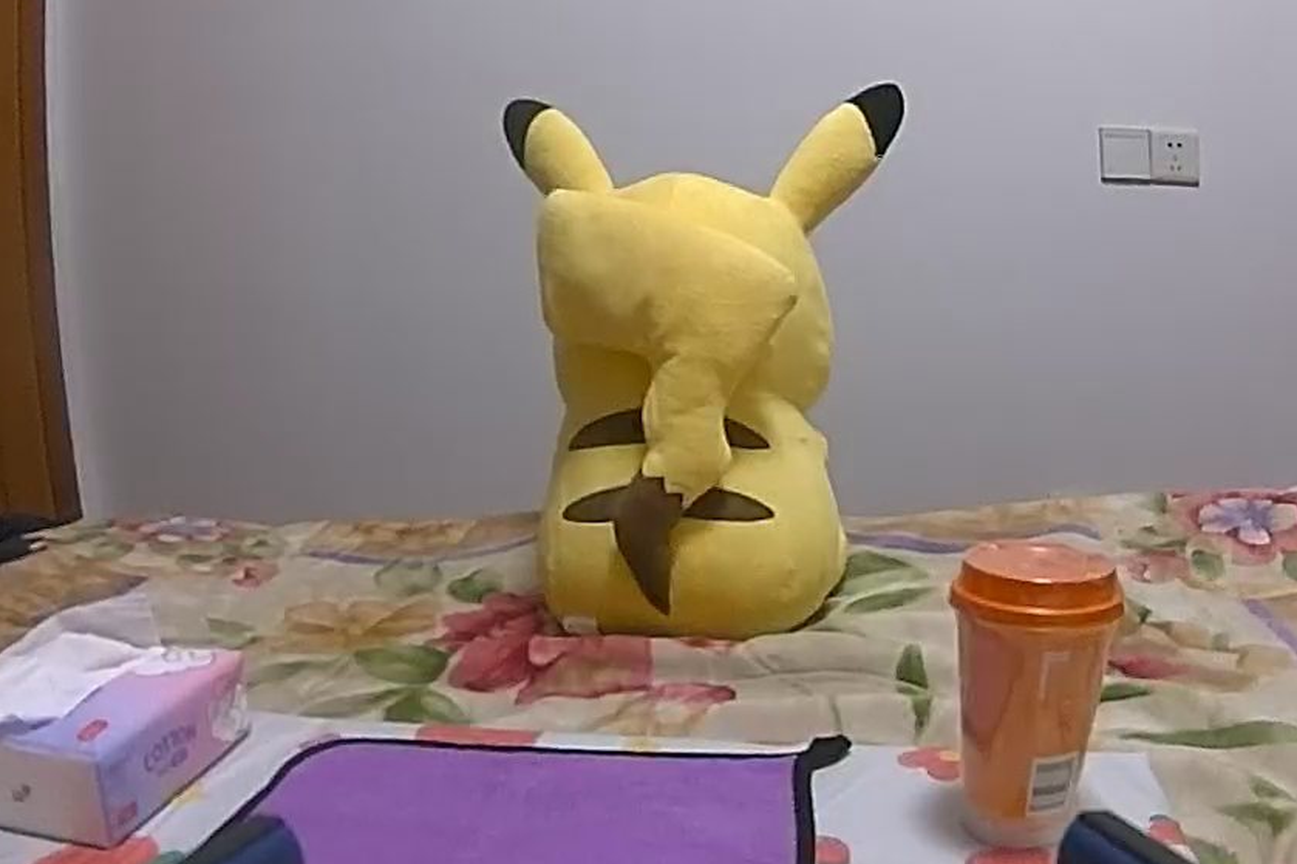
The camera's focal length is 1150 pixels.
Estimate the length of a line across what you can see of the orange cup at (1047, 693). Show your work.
Physical size ≈ 6.5 cm
Edge pixels: (960, 693), (1099, 693)
Apparent size = 1099 - 960 = 139 px
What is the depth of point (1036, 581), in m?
0.483
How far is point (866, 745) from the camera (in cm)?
67.4
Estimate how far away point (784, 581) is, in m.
0.855
